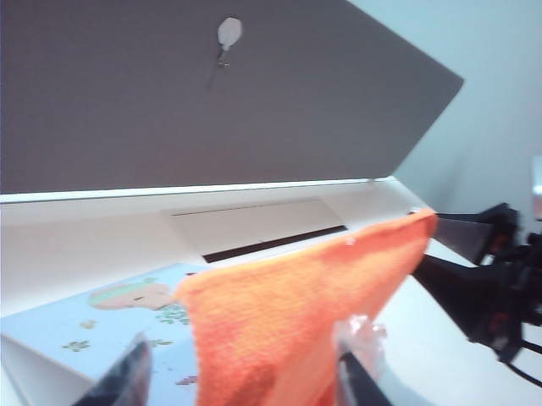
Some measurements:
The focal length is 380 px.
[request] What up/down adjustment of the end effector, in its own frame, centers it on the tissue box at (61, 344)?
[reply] 13.1 centimetres down
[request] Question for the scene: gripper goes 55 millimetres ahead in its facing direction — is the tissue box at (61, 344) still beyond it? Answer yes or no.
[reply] Yes
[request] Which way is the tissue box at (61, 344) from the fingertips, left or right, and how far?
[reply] 13.9 centimetres to the left
